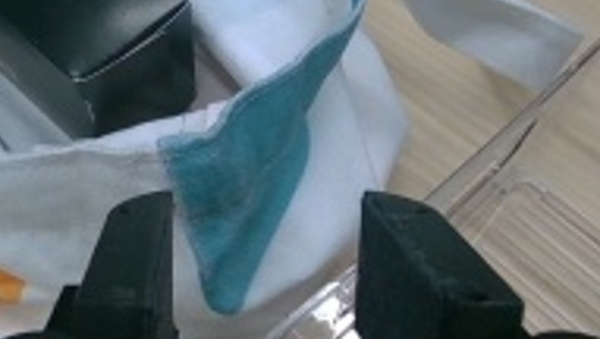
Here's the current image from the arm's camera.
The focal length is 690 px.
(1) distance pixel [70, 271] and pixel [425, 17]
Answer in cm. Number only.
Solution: 13.5
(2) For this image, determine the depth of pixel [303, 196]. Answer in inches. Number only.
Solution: 7.6
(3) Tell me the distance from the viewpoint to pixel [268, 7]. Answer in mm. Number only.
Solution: 249
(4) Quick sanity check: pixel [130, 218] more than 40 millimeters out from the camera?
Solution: yes
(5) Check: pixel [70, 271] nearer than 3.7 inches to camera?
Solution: no
